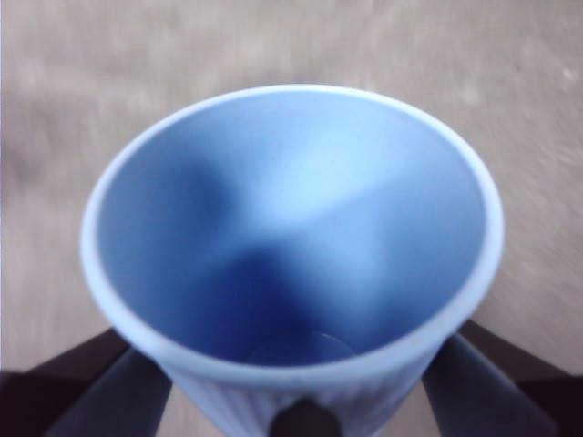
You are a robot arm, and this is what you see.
(1) Report the depth value at the spot at pixel x=242, y=309. [inches]
Solution: 5.6
(2) Report the depth value at the spot at pixel x=454, y=188. [inches]
Solution: 3.4
(3) Report the depth value at the spot at pixel x=332, y=286. [inches]
Solution: 5.6
(4) Report the depth value at the spot at pixel x=486, y=395. [inches]
Solution: 3.1
(5) Report the depth value at the spot at pixel x=66, y=259. [inches]
Solution: 9.4
(6) Report the depth value at the spot at pixel x=325, y=152. [inches]
Solution: 4.4
(7) Please estimate how far the spot at pixel x=486, y=395 lies from the spot at pixel x=332, y=286. [inches]
Solution: 2.7
